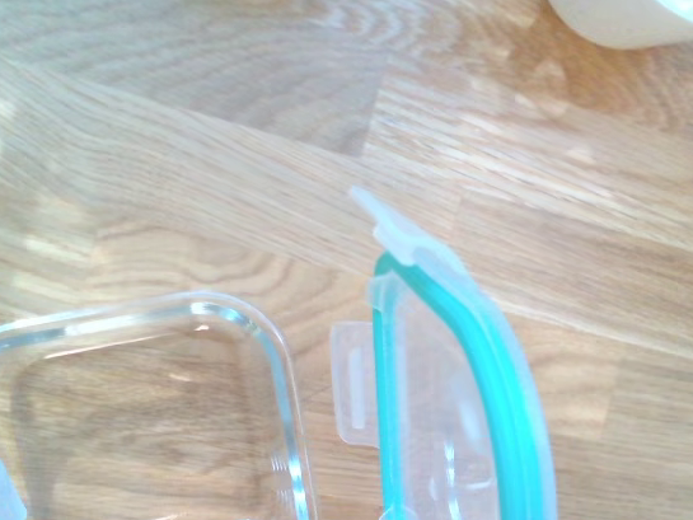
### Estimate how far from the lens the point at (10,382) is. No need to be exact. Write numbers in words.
thirty-two centimetres

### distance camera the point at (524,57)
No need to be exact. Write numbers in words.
thirty-five centimetres

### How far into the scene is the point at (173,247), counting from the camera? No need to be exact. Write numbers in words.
thirty-three centimetres

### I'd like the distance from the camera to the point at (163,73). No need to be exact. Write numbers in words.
thirty-two centimetres

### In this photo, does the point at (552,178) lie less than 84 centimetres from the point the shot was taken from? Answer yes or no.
yes

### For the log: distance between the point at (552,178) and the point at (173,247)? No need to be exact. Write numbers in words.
eighteen centimetres

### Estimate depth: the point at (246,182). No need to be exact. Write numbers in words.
thirty-three centimetres

